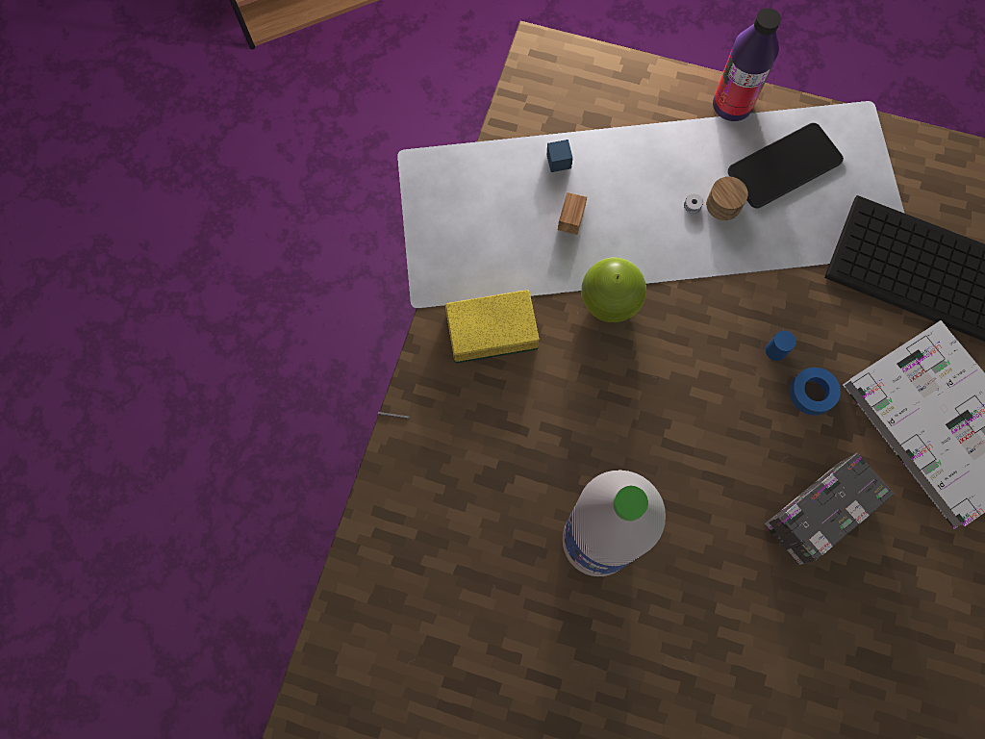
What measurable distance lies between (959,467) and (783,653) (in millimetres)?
318

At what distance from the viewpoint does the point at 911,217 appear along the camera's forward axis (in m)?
1.21

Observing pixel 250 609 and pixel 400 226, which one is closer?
pixel 250 609

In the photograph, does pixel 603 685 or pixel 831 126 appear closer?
pixel 603 685

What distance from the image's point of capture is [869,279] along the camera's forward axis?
1.18 meters

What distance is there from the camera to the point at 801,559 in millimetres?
1069

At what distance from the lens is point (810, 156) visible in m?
1.25

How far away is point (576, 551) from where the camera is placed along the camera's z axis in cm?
98.5

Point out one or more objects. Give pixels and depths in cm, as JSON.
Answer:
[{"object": "box", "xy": [828, 509], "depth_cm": 104.3}, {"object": "cylinder", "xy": [726, 198], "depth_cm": 119.9}]

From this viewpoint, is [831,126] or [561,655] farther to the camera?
[831,126]

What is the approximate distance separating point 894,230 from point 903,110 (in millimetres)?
1193

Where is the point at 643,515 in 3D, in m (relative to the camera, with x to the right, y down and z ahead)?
(0.140, 0.136, 0.829)

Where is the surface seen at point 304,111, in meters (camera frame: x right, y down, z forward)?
(-0.469, -0.644, 2.223)

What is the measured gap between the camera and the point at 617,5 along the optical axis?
2.30m

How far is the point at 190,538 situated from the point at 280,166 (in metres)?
0.91

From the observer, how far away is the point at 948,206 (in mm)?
1231

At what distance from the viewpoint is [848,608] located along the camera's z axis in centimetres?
107.6

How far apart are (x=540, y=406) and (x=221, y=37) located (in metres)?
1.64
